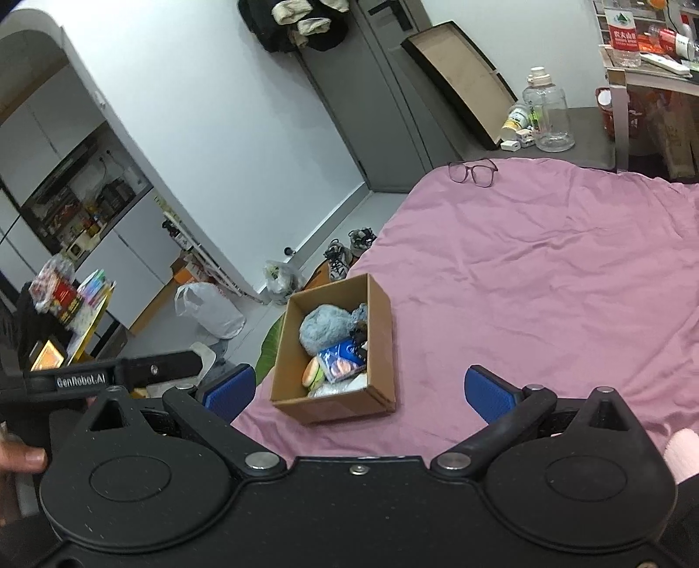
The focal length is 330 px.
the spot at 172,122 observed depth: 106.8 cm.
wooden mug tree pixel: No wooden mug tree visible.
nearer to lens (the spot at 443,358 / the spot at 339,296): The spot at 443,358.
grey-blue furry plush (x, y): 323,328
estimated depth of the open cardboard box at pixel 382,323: 47.8 cm.
